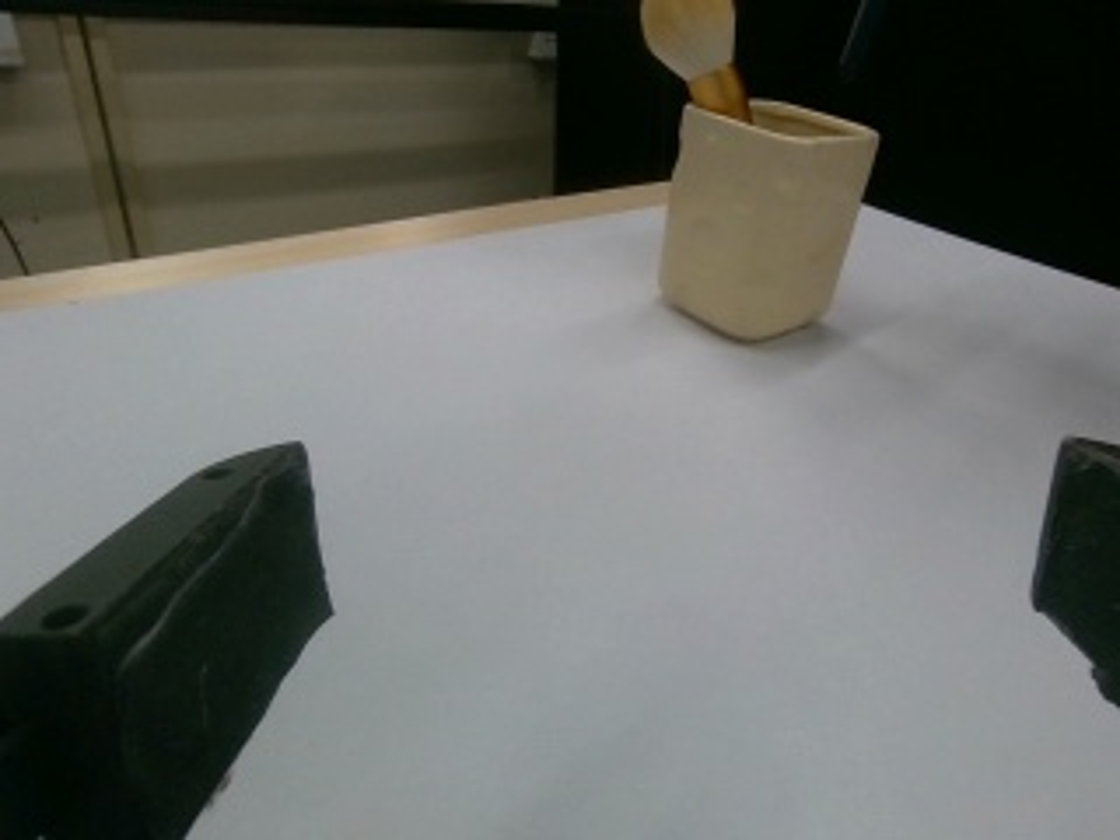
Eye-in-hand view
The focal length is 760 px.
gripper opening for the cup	9.7 centimetres
